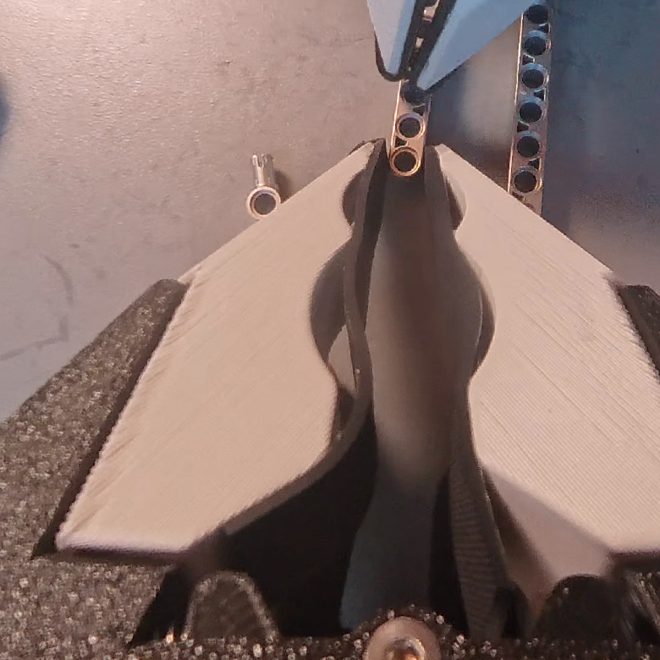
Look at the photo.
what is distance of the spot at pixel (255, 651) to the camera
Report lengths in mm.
Around 58 millimeters.

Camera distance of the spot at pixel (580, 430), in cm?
Around 7.5 centimeters.

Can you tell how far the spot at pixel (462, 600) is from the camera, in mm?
Around 141 millimeters.

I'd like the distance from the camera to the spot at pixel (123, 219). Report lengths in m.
Around 0.161 meters.

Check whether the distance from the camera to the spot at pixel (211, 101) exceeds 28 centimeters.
No.

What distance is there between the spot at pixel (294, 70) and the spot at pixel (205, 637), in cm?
Around 12.9 centimeters.

